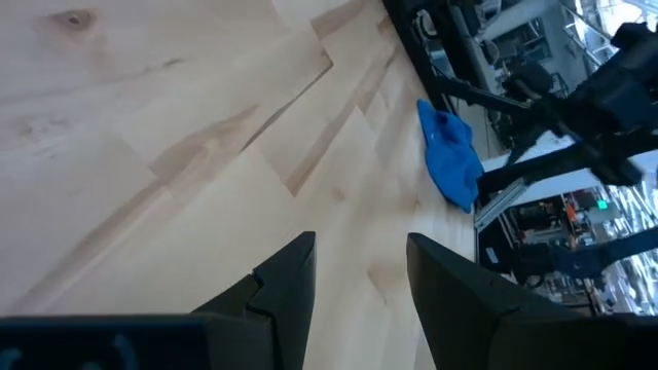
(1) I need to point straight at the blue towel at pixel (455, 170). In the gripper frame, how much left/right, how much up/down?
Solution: It's 16.3 centimeters right and 8.0 centimeters down in the gripper's frame.
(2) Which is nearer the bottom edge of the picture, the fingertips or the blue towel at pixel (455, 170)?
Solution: The fingertips are nearer the bottom of the picture than the blue towel at pixel (455, 170).
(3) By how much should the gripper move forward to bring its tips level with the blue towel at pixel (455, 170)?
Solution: Looks like 35.3 centimeters.
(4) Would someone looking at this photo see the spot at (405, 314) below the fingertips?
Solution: Yes.
